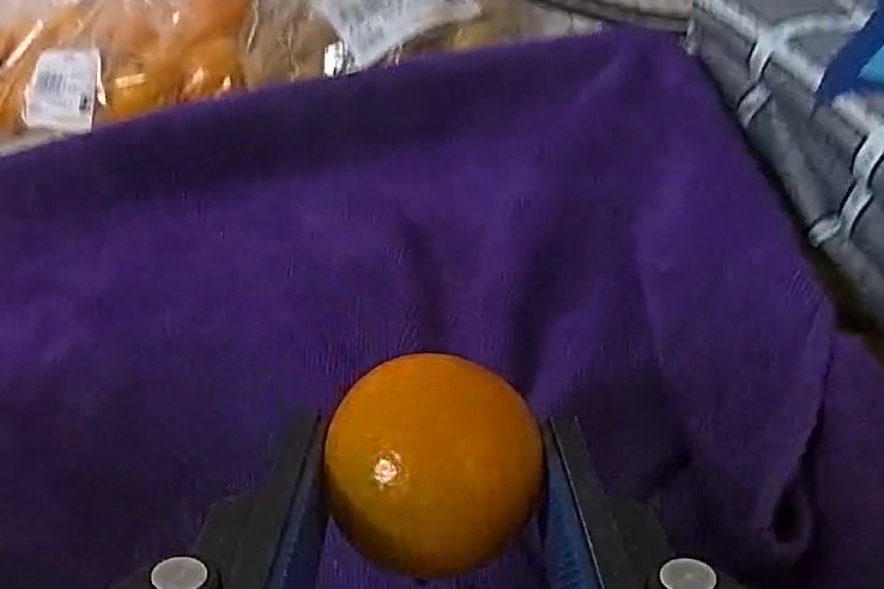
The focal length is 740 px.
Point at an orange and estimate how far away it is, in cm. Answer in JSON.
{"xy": [435, 459], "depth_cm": 10.4}
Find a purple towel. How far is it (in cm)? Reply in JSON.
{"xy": [62, 345], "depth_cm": 21.4}
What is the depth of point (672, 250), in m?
0.170
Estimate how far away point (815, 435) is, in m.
0.118
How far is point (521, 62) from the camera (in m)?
0.220
